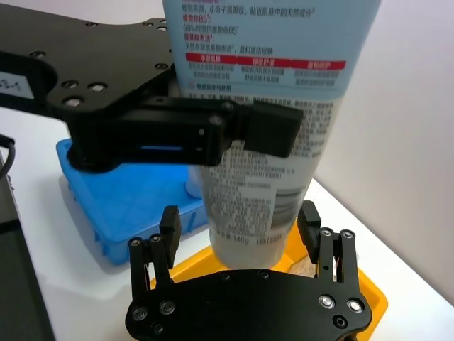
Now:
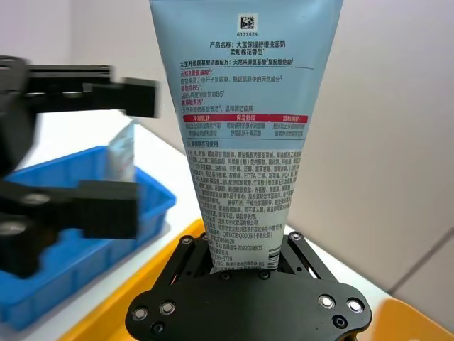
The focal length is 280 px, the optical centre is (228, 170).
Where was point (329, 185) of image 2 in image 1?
[436, 195]
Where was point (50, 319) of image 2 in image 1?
hidden
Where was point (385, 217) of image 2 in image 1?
out of view
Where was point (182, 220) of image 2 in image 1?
hidden
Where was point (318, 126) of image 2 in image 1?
[436, 126]
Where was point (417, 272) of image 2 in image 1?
out of view
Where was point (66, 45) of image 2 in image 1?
hidden
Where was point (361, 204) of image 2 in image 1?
out of view
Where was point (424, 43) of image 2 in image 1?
out of view
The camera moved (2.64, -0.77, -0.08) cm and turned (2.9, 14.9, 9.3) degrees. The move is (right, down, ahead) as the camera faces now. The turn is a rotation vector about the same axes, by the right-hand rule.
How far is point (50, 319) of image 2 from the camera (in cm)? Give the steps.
In image 1: hidden, so can't triangulate
Depth ≈ 31.0 cm
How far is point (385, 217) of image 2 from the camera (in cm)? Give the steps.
In image 1: out of view, so can't triangulate
Depth ≈ 46.2 cm
